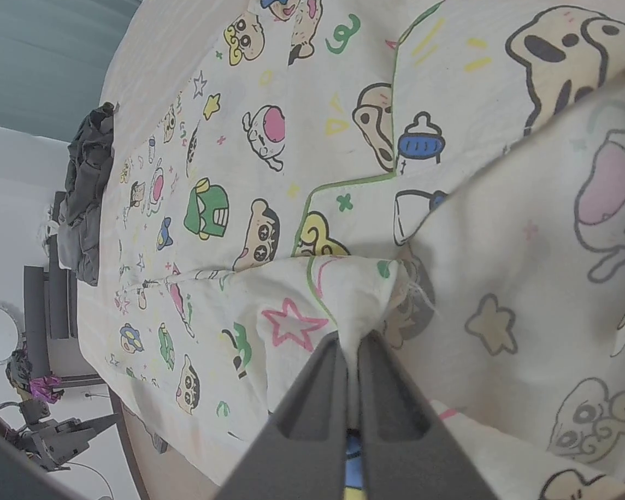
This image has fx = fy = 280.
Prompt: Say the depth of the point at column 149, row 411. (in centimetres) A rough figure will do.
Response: 36 cm

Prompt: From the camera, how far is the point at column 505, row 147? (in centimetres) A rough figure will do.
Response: 6 cm

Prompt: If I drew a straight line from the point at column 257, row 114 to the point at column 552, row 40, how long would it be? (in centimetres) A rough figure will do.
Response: 18 cm

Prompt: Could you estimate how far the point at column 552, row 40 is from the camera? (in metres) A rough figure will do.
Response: 0.05 m

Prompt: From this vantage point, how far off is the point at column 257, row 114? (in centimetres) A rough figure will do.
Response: 18 cm

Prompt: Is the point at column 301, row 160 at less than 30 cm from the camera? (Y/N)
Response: Y

